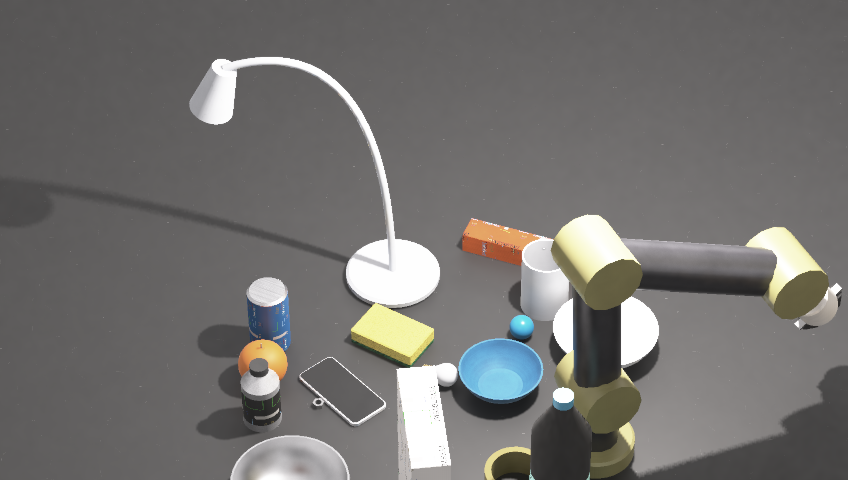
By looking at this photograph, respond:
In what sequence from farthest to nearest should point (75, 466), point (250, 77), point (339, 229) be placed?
point (250, 77), point (339, 229), point (75, 466)

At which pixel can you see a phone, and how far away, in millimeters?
[342,391], 3993 millimeters

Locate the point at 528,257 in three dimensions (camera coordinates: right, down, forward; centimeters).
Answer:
(17.1, 2.9, 410.5)

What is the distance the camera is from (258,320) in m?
4.004

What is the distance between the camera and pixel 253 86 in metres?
4.558

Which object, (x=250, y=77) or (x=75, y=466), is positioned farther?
(x=250, y=77)

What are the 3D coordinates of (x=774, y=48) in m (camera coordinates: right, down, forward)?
(0.648, -0.354, 4.629)

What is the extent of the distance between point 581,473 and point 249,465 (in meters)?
0.538

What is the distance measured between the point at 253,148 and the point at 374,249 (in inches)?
13.99

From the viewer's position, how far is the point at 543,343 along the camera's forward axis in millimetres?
4080

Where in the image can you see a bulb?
[446,374]

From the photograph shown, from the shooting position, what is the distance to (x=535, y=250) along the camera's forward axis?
4.106 meters

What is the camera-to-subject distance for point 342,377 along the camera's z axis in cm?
401.5

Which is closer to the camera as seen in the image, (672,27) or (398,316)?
(398,316)

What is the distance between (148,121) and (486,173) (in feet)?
2.033

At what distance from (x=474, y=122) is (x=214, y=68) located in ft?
2.290

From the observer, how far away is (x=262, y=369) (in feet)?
12.703

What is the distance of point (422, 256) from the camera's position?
4.204 metres

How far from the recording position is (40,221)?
429.9 centimetres
